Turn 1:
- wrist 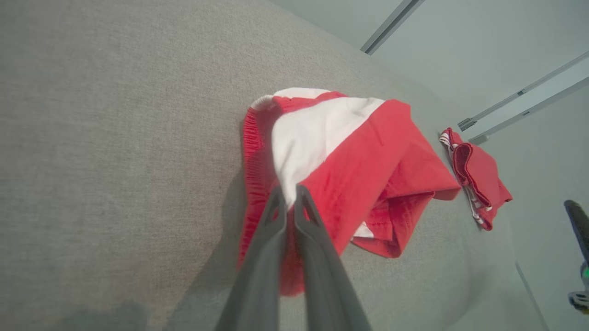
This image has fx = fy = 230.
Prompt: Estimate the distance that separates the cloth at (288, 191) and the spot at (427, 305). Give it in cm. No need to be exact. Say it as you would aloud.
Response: Twenty-five centimetres.

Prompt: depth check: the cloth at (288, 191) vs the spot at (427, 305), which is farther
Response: The spot at (427, 305).

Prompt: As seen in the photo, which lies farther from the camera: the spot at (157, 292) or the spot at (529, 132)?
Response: The spot at (529, 132).

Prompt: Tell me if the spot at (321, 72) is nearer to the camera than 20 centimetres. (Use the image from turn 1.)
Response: No.

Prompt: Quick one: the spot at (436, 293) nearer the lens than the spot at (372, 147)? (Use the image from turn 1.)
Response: No.

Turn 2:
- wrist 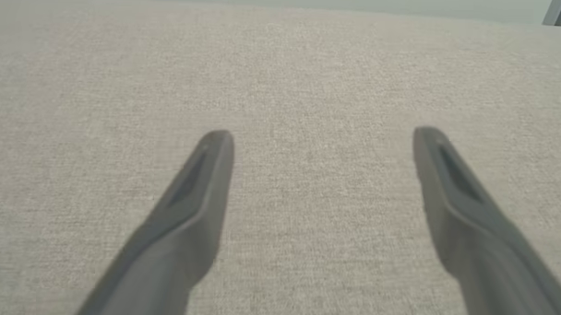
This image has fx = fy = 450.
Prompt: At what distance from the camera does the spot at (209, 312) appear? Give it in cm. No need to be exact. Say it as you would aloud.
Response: Nineteen centimetres.

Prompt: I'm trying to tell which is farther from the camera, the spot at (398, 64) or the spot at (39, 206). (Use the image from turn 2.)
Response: The spot at (398, 64).

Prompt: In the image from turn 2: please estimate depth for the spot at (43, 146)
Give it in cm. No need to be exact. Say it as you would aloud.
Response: Twenty-five centimetres.

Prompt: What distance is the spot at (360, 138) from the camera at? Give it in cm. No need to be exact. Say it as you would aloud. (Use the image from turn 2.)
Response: Twenty-six centimetres.

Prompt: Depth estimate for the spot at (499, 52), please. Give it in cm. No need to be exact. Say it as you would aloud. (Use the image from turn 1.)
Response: Eighty-six centimetres.

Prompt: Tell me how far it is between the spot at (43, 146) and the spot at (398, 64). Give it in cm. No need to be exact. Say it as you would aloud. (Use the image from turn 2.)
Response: Twenty-four centimetres.

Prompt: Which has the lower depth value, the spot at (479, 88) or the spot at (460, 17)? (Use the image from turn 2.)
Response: The spot at (479, 88).

